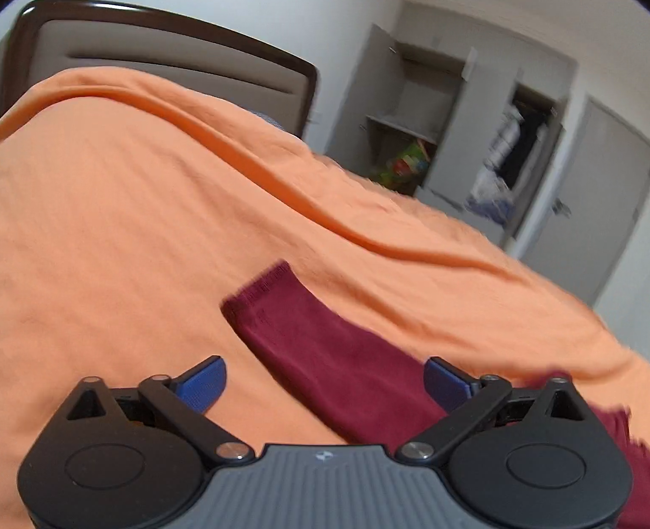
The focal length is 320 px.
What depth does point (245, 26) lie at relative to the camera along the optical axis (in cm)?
140.3

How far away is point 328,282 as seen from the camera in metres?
0.298

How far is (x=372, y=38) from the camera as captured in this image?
2.316m

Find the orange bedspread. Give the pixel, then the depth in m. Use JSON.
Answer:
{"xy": [153, 226], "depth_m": 0.179}

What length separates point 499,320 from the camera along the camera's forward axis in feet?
1.323

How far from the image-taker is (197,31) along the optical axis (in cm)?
105.5

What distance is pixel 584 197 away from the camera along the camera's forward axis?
1982mm

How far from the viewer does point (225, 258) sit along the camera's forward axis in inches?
8.93

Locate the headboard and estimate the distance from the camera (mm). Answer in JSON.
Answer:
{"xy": [165, 48], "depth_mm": 979}

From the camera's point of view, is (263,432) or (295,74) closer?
(263,432)

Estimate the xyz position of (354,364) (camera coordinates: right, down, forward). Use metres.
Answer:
(0.022, 0.074, 0.227)

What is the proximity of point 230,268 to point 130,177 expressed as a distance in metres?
0.104

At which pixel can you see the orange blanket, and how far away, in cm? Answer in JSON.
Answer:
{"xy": [110, 226], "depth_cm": 15.3}

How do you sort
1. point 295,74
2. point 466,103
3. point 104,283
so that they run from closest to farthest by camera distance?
point 104,283
point 295,74
point 466,103

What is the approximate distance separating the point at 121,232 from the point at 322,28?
8.000ft

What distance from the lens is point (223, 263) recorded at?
0.220m

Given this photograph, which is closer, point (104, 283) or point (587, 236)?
point (104, 283)

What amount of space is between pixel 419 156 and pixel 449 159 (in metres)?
0.285

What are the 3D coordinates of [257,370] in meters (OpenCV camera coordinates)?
(-0.041, 0.063, 0.180)

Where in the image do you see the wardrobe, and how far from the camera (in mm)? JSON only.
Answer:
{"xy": [462, 129], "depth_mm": 2427}

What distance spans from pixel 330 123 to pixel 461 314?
8.402 ft
